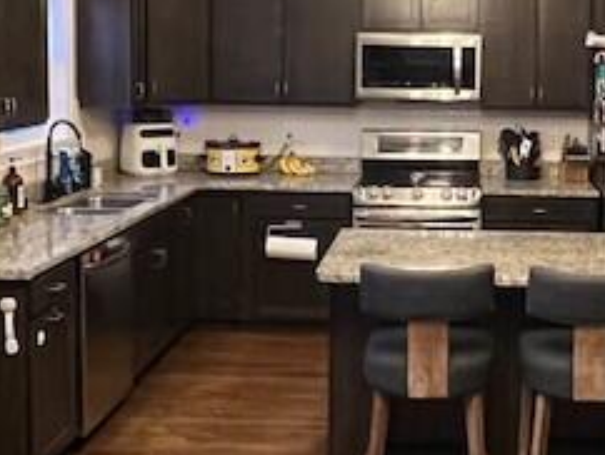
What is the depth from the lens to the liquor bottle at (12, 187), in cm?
518.9
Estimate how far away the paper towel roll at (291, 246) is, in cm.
593.8
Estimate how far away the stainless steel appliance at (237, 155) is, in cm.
707.0
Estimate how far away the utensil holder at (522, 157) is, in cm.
713.9
